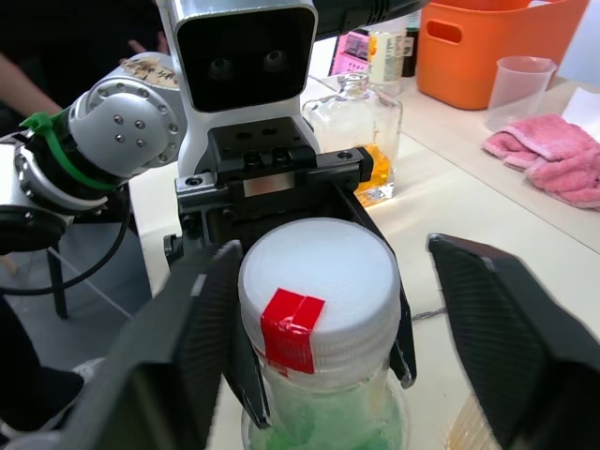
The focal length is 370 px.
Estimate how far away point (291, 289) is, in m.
0.084
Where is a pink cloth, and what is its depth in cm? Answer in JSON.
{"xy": [557, 155], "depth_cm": 43.2}
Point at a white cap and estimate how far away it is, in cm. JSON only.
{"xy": [332, 262], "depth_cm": 8.9}
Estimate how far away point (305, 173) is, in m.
0.139
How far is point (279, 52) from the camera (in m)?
0.119
